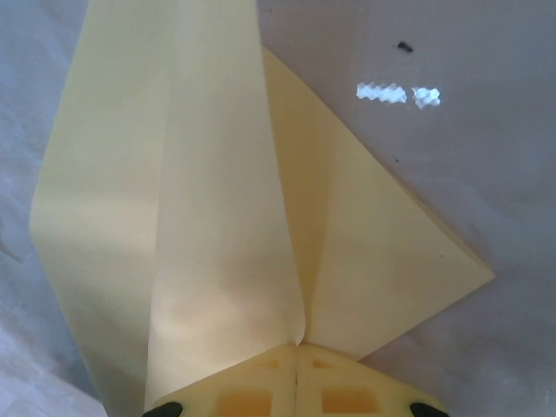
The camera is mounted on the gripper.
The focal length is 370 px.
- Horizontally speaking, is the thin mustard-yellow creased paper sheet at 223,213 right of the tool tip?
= No
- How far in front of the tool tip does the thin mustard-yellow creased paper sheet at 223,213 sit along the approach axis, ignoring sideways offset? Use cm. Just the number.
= 0.7
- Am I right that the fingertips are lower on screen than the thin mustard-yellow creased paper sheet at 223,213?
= Yes
